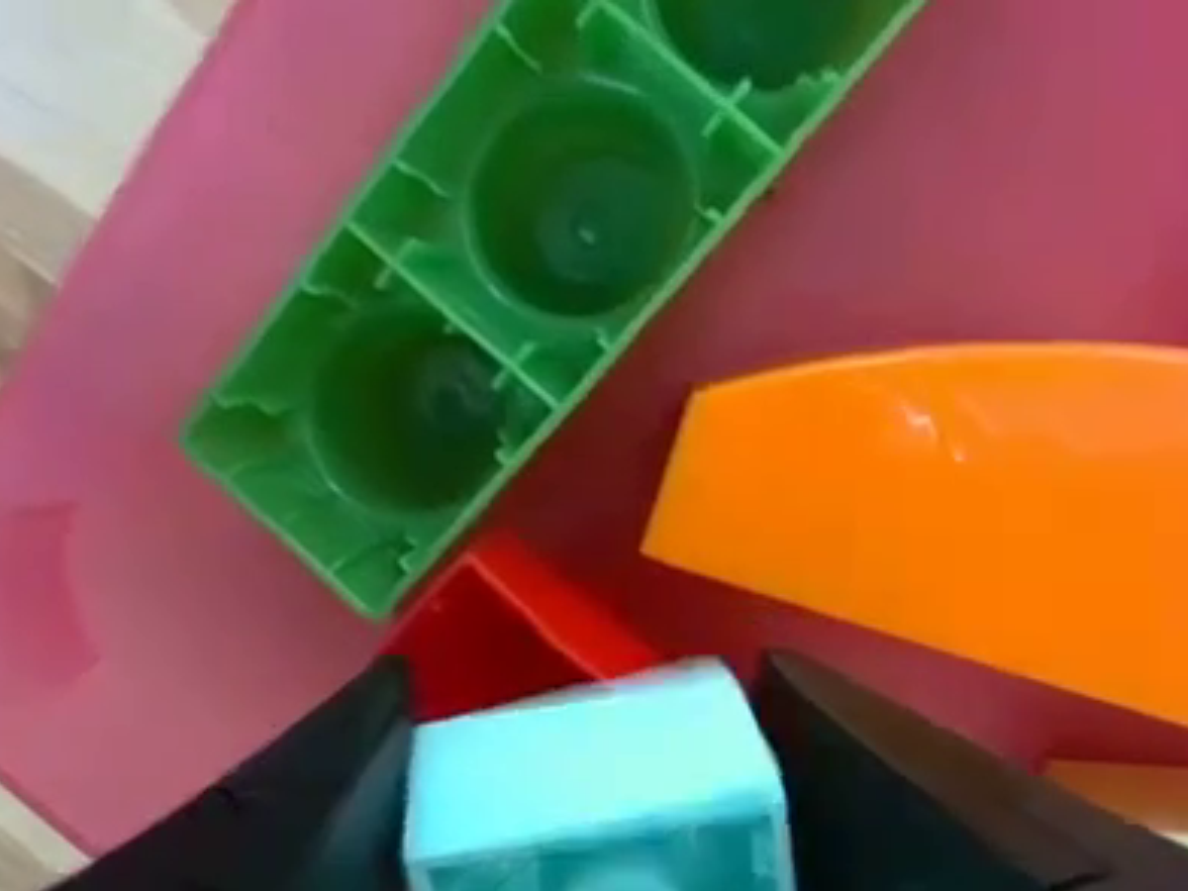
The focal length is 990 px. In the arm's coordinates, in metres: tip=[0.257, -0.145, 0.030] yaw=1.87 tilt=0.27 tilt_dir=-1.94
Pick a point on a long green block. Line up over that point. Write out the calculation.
Long green block: pixel (413, 304)
Where the gripper would land: (608, 708)
Offset right in the image ≈ -0.025 m
Offset up in the image ≈ 0.044 m
Image right, in the arm's axes = (cos(yaw), sin(yaw)) = (cos(1.87), sin(1.87)) = (-0.295, 0.956)
Image up, in the arm's axes = (-sin(yaw), cos(yaw)) = (-0.956, -0.295)
Move = offset right * image right + offset up * image up = -0.025 * (-0.295, 0.956) + 0.044 * (-0.956, -0.295) = (-0.035, -0.037) m
Target = tip + move = (0.257, -0.145) + (-0.035, -0.037) = (0.222, -0.182) m
Length of the move = sqrt((-0.035)^2 + (-0.037)^2) = 0.051 m
Lined up to begin with (within 0.02 m)? 0.051 >= 0.02, so no
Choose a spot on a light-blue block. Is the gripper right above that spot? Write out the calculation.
Light-blue block: pixel (595, 828)
Where the gripper would land: (608, 708)
Offset right in the image ≈ 0.002 m
Offset up in the image ≈ 0.000 m
Image right, in the arm's axes = (cos(yaw), sin(yaw)) = (cos(1.87), sin(1.87)) = (-0.295, 0.956)
Image up, in the arm's axes = (-sin(yaw), cos(yaw)) = (-0.956, -0.295)
Move = offset right * image right + offset up * image up = 0.002 * (-0.295, 0.956) + 0.000 * (-0.956, -0.295) = (-0.001, 0.002) m
Target = tip + move = (0.257, -0.145) + (-0.001, 0.002) = (0.256, -0.143) m
Length of the move = sqrt((-0.001)^2 + 0.002^2) = 0.002 m
Lined up (within 0.02 m)? 0.002 < 0.02, so yes
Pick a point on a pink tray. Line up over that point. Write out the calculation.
Pink tray: pixel (1101, 168)
Where the gripper would land: (608, 708)
Offset right in the image ≈ 0.057 m
Offset up in the image ≈ 0.061 m
Image right, in the arm's axes = (cos(yaw), sin(yaw)) = (cos(1.87), sin(1.87)) = (-0.295, 0.956)
Image up, in the arm's axes = (-sin(yaw), cos(yaw)) = (-0.956, -0.295)
Move = offset right * image right + offset up * image up = 0.057 * (-0.295, 0.956) + 0.061 * (-0.956, -0.295) = (-0.075, 0.036) m
Target = tip + move = (0.257, -0.145) + (-0.075, 0.036) = (0.182, -0.109) m
Length of the move = sqrt((-0.075)^2 + 0.036^2) = 0.083 m
Lined up to begin with (within 0.02 m)? 0.083 >= 0.02, so no
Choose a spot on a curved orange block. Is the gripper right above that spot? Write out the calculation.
Curved orange block: pixel (1162, 525)
Where the gripper would land: (608, 708)
Offset right in the image ≈ 0.055 m
Offset up in the image ≈ 0.022 m
Image right, in the arm's axes = (cos(yaw), sin(yaw)) = (cos(1.87), sin(1.87)) = (-0.295, 0.956)
Image up, in the arm's axes = (-sin(yaw), cos(yaw)) = (-0.956, -0.295)
Move = offset right * image right + offset up * image up = 0.055 * (-0.295, 0.956) + 0.022 * (-0.956, -0.295) = (-0.037, 0.046) m
Target = tip + move = (0.257, -0.145) + (-0.037, 0.046) = (0.220, -0.099) m
Length of the move = sqrt((-0.037)^2 + 0.046^2) = 0.059 m
Lined up (within 0.02 m)? 0.059 >= 0.02, so no
